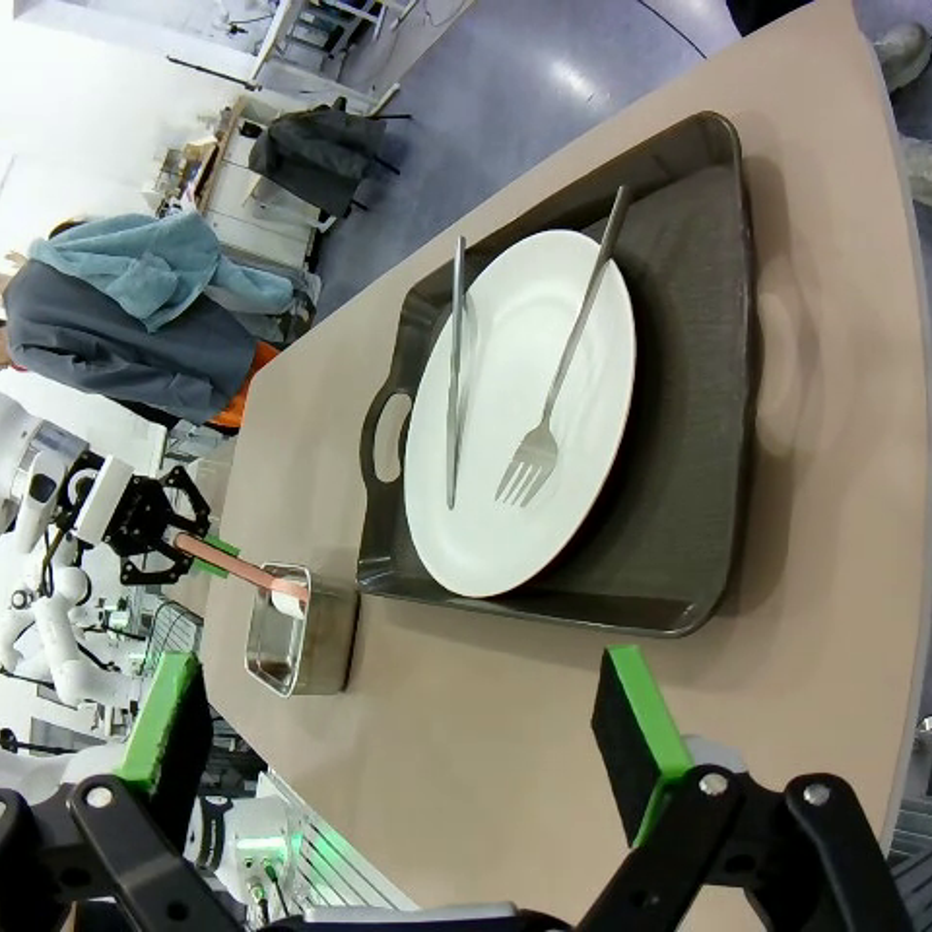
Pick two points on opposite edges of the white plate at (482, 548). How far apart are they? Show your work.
Real size ≈ 25.3 cm
Edge pixels: (459, 593), (579, 234)
Apparent size = √((579 - 459)² + (593 - 234)²) = 379 px
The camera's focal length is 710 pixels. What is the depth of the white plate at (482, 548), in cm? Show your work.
Depth = focal length · real size / apparent size = 710 · 25.3 / 379 = 47.4 cm
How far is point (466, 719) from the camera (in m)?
0.472
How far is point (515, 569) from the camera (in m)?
0.423
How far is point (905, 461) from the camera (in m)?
0.241
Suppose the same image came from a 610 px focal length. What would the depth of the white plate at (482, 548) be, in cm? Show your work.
Depth = focal length · real size / apparent size = 610 · 25.3 / 379 = 40.7 cm
